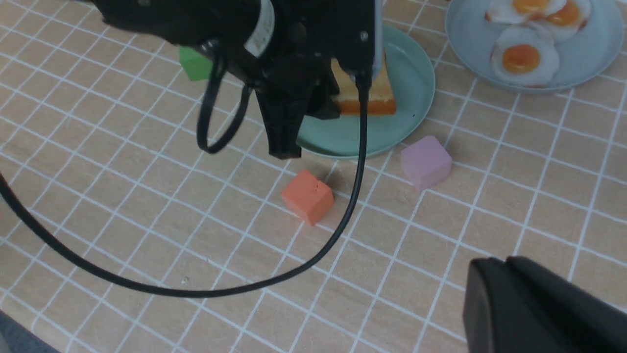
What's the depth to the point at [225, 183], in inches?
19.1

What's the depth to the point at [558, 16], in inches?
20.1

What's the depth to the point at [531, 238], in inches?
16.3

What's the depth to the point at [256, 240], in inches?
17.7

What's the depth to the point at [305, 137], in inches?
19.5

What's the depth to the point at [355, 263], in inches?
16.8

